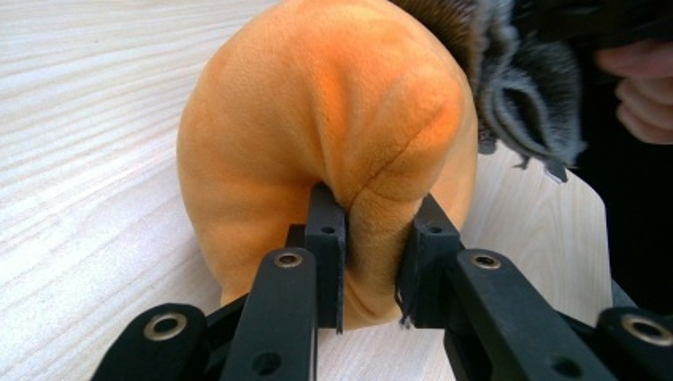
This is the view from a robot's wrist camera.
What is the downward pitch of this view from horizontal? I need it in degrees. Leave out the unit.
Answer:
43
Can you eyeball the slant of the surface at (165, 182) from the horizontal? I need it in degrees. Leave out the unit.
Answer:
0
